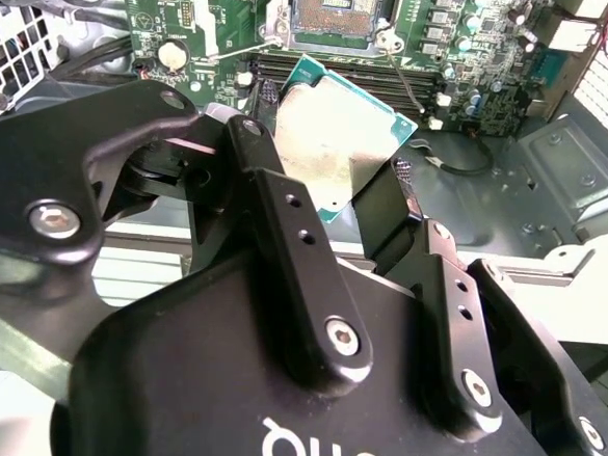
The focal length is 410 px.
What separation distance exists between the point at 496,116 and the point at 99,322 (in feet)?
1.116

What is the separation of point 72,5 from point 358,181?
0.887ft

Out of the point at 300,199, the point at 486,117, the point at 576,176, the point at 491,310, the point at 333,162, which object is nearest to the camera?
the point at 300,199

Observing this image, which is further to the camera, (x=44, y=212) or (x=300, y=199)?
(x=300, y=199)

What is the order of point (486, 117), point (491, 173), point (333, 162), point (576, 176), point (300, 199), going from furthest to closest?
point (486, 117) → point (491, 173) → point (576, 176) → point (333, 162) → point (300, 199)

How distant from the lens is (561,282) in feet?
0.773

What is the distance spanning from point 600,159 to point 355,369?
0.249 m

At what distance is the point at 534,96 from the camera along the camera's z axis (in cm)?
30.0

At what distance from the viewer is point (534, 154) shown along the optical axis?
0.908 feet

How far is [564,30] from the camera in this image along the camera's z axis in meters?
0.258

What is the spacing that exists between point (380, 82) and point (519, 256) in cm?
15.9

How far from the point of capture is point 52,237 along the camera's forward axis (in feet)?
0.198

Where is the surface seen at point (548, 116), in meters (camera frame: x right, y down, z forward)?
(0.176, -0.080, 0.298)

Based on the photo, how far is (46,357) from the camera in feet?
0.197

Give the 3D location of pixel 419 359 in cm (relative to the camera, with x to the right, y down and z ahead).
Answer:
(2.3, 2.7, 8.3)

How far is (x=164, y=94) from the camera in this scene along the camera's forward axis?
0.105 metres

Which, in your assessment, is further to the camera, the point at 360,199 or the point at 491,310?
the point at 360,199

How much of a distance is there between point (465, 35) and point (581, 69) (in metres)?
0.078

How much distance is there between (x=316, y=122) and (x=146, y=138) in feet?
0.218

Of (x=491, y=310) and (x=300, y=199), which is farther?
(x=491, y=310)

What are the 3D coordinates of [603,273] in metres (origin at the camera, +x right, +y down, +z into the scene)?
(0.171, 0.026, 0.235)

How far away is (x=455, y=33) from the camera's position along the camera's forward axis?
286 millimetres

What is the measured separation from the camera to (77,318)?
2.52 inches
